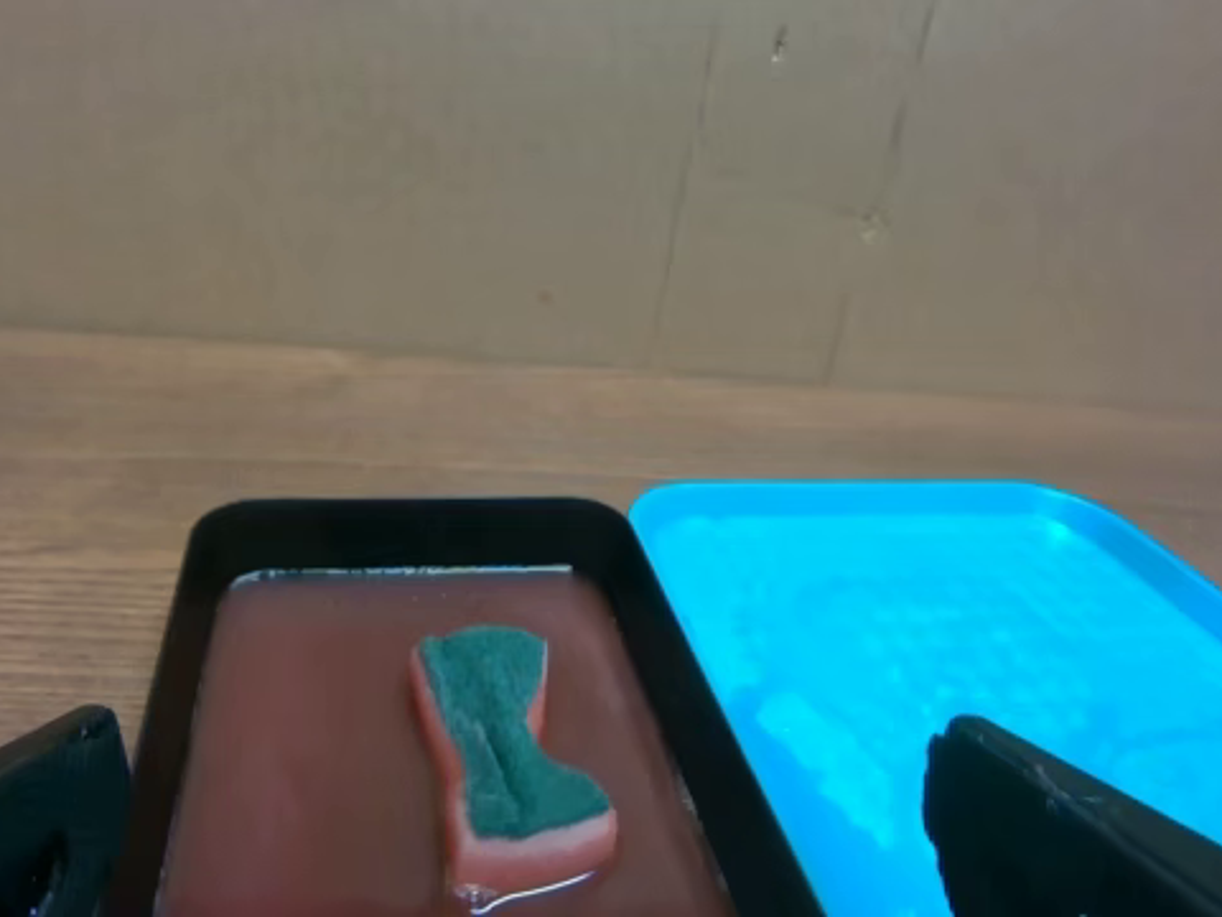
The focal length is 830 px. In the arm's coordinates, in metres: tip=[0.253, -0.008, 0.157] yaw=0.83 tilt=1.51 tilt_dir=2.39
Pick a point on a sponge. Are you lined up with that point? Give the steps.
Sponge: pixel (530, 818)
Spot straight below the gripper: below the image
Gap right in the image ~ 0.019 m
Gap up in the image ~ 0.098 m
Image right, in the arm's axes = (cos(yaw), sin(yaw)) = (cos(0.83), sin(0.83)) = (0.675, 0.738)
Image up, in the arm's axes = (-sin(yaw), cos(yaw)) = (-0.738, 0.675)
Move = gap right * image right + gap up * image up = 0.019 * (0.675, 0.738) + 0.098 * (-0.738, 0.675) = (-0.059, 0.080) m
New position = tip + move = (0.253, -0.008) + (-0.059, 0.080) = (0.194, 0.072) m
Distance to move = sqrt((-0.059)**2 + 0.080**2) = 0.099 m
Lined up (within 0.02 m)? 0.099 >= 0.02, so no
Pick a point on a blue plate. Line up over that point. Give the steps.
Blue plate: pixel (892, 607)
Spot straight below the gripper: below the image
Gap right in the image ~ 0.200 m
Gap up in the image ~ 0.251 m
Image right, in the arm's axes = (cos(yaw), sin(yaw)) = (cos(0.83), sin(0.83)) = (0.675, 0.738)
Image up, in the arm's axes = (-sin(yaw), cos(yaw)) = (-0.738, 0.675)
Move = gap right * image right + gap up * image up = 0.200 * (0.675, 0.738) + 0.251 * (-0.738, 0.675) = (-0.050, 0.317) m
New position = tip + move = (0.253, -0.008) + (-0.050, 0.317) = (0.203, 0.309) m
Distance to move = sqrt((-0.050)**2 + 0.317**2) = 0.321 m
Already lined up (within 0.02 m)? 0.321 >= 0.02, so no
